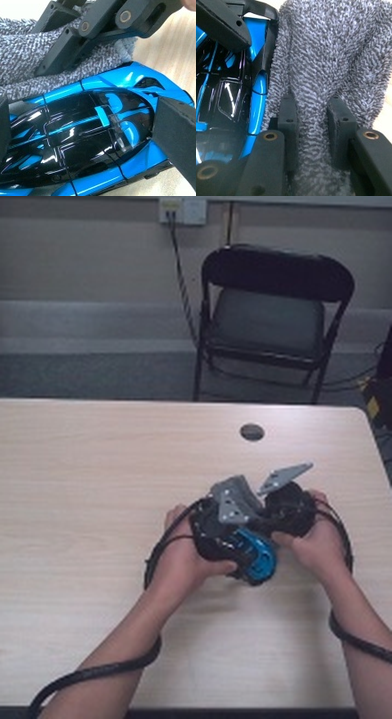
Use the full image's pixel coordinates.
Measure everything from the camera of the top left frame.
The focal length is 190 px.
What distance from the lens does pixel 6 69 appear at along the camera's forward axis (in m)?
0.11

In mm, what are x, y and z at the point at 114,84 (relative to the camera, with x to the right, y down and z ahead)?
(9, -8, 121)

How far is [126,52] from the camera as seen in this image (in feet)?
0.42

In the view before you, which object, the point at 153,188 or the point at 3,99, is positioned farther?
the point at 153,188

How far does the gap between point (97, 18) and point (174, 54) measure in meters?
0.10

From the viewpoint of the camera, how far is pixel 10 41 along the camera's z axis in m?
0.11

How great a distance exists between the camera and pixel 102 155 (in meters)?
0.09

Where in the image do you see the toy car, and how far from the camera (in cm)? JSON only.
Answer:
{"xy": [84, 136], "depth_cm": 9.3}

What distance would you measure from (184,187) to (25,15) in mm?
185

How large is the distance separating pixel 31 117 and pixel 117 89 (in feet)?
0.17

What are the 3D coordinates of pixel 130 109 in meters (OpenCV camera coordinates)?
(0.017, 0.006, 0.112)

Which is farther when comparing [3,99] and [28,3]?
[28,3]

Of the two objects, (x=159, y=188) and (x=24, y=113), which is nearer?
(x=24, y=113)

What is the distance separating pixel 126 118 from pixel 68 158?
0.04 metres

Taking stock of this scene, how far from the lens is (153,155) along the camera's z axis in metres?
0.10

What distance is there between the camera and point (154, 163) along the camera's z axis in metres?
0.10

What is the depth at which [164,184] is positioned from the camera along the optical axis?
0.393 feet

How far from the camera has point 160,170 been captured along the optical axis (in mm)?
103
